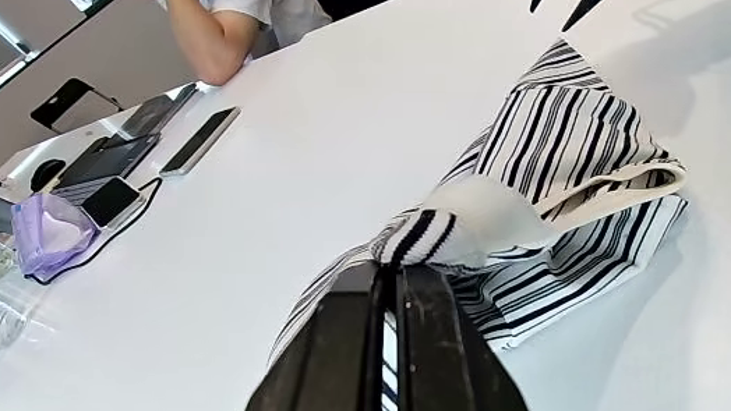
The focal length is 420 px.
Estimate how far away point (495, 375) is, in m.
0.062
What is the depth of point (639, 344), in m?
0.204
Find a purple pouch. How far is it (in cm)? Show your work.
Location: (52, 230)
Opposite edges: (17, 254), (75, 207)
Span in the image = √((75 − 17)² + (254 − 207)²) = 75 px
Actual span ≈ 10.6 cm
Distance = focal length × actual span / span in the image = 420 × 10.6 / 75 = 59.4 cm
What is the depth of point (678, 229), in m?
0.230
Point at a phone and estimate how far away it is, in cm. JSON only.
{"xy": [209, 133], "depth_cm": 70.8}
